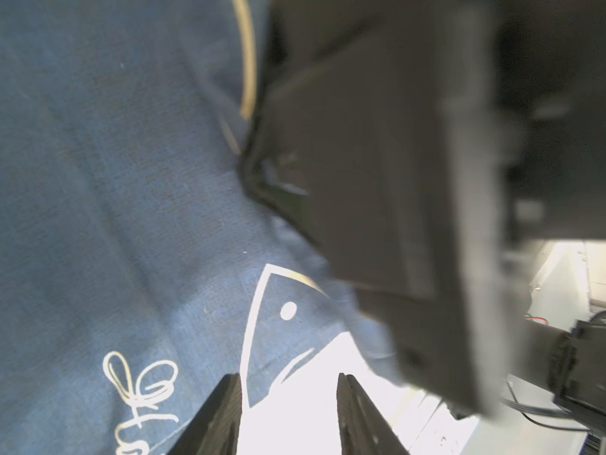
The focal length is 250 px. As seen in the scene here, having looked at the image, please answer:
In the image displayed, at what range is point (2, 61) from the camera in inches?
3.95

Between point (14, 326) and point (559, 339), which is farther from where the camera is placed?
point (559, 339)

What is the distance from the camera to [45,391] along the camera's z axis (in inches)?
4.49

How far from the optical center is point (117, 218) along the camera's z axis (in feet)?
0.405

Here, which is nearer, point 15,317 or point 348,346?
point 15,317

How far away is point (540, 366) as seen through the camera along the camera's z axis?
26.7 centimetres

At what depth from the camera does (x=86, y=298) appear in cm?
11.9

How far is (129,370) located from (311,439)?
149mm

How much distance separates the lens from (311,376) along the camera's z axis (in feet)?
0.639

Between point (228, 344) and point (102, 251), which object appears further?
point (228, 344)

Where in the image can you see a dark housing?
(389, 178)

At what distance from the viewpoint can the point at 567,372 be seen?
0.245 m

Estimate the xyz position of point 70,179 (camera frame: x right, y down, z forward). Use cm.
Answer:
(-10.7, -2.1, 11.3)

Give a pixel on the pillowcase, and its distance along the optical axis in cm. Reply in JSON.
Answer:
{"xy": [55, 198], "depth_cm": 11.1}

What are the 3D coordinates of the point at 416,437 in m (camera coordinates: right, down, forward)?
(0.118, 0.206, 0.266)

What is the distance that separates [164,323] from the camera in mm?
137

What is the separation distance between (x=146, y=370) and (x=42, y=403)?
0.043m

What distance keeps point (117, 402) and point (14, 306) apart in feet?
0.215

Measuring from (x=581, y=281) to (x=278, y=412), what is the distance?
1.896 ft
